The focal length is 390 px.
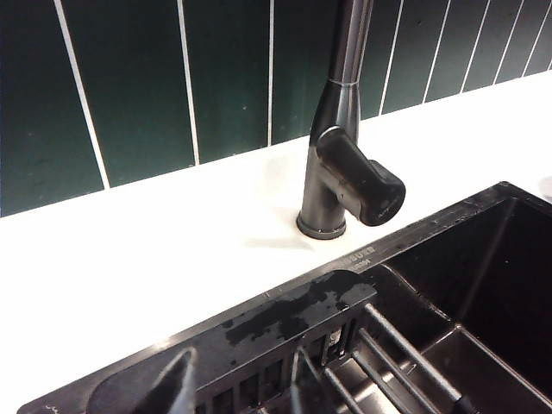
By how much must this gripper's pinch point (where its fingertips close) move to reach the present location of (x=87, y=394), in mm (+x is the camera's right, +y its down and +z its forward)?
(-108, 74, 140)

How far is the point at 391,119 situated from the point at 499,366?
1.100ft

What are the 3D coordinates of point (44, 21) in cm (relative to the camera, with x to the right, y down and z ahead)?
(-14.8, -11.5, 24.2)

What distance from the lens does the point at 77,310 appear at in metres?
0.291

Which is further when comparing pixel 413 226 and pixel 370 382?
pixel 413 226

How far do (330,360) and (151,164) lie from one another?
22.4 cm

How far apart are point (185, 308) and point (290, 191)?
0.581ft

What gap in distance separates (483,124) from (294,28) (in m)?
0.381

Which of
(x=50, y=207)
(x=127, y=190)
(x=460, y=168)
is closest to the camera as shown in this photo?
(x=50, y=207)

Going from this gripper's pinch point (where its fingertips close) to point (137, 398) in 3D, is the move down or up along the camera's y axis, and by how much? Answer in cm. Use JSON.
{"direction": "down", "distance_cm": 7.5}

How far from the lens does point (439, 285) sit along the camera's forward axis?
1.443 feet

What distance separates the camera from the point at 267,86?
0.356 m

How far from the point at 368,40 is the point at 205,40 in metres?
0.178

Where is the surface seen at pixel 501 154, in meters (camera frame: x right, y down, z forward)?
(0.287, -0.070, 0.519)

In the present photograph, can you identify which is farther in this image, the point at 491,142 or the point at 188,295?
the point at 491,142

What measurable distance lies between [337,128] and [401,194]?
0.094m

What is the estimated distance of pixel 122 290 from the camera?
30.9 centimetres

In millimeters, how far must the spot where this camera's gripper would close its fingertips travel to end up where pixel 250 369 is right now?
181

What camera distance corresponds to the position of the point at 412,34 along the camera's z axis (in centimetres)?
42.9

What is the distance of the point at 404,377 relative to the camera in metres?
0.296

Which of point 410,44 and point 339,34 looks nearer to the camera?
point 339,34

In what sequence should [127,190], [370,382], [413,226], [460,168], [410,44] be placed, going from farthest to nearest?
1. [460,168]
2. [410,44]
3. [413,226]
4. [370,382]
5. [127,190]

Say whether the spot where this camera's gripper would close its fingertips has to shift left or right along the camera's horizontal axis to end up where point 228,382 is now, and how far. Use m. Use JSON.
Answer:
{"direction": "left", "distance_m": 0.027}

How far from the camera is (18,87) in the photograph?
25.2 cm

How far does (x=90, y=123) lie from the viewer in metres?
0.288

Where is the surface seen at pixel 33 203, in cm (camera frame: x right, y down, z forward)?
(-18.7, -0.4, 29.4)

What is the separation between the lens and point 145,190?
332 millimetres
